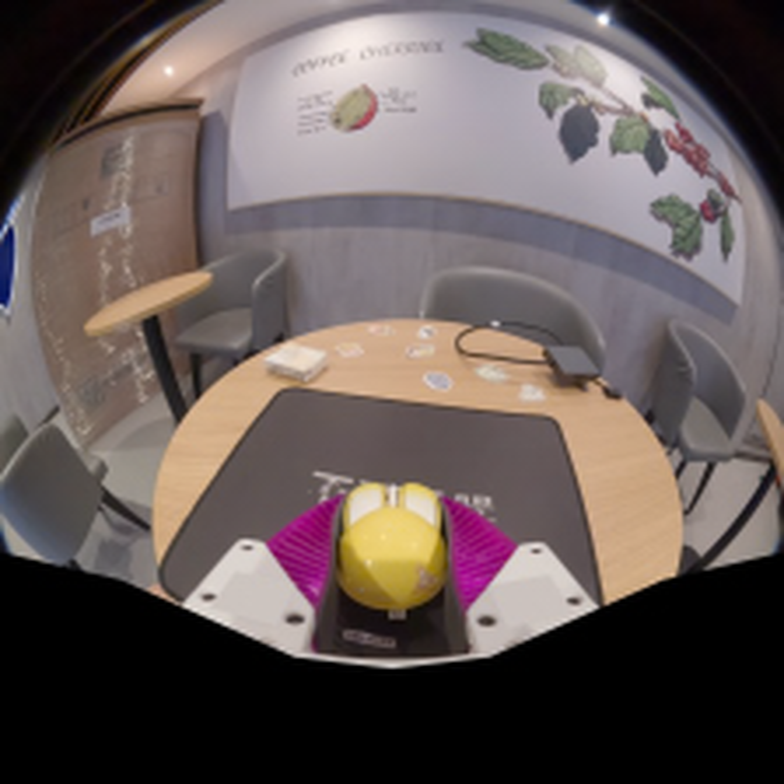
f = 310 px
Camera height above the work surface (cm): 19.1
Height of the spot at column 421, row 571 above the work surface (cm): 7.3
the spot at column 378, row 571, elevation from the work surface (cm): 7.3
